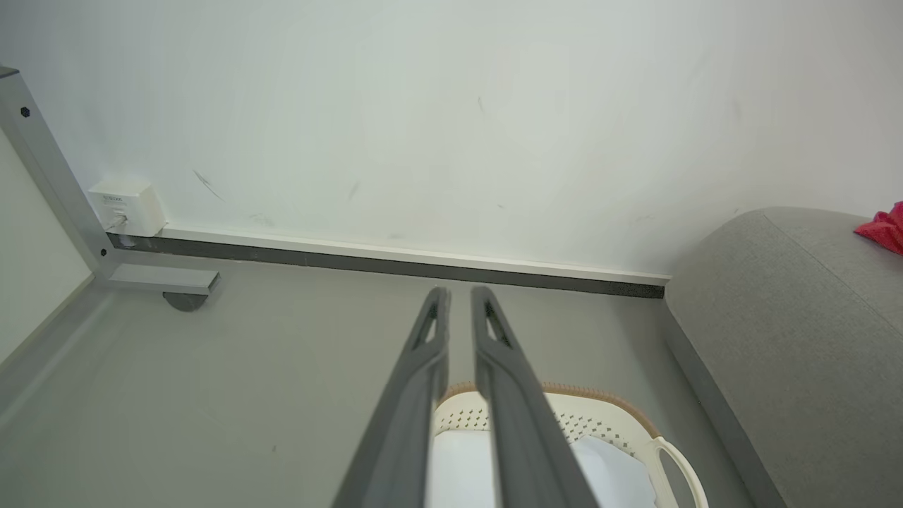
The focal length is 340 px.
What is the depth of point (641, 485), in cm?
40.9
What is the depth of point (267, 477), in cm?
44.1
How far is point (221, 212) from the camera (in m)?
0.655
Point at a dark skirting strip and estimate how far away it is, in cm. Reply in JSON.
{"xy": [396, 264], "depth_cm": 74.7}
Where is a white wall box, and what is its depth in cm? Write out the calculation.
Pixel: (126, 206)
Edge pixels: (115, 177), (140, 235)
Size in the image = sqrt((140 - 115)**2 + (235 - 177)**2) = 63 px
Physical size ~ 11.0 cm
Distance = focal length * physical size / size in the image = 340 * 11.0 / 63 = 59.4 cm
